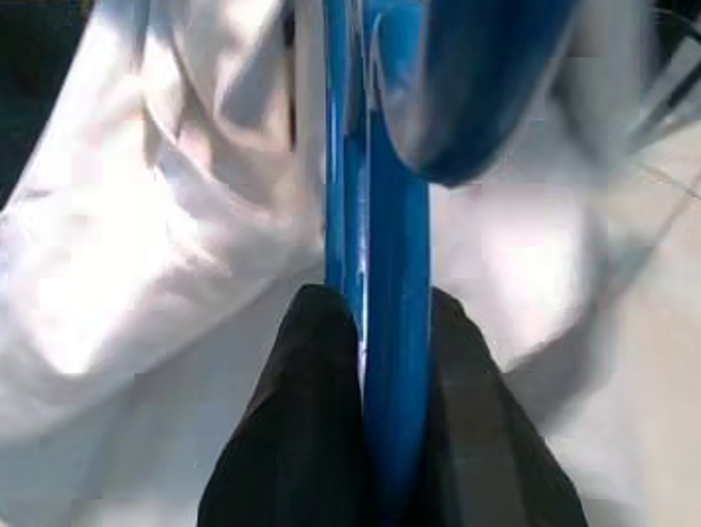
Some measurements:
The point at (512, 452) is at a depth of 2.8 inches.
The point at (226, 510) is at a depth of 2.6 inches.
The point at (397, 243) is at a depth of 2.7 inches.
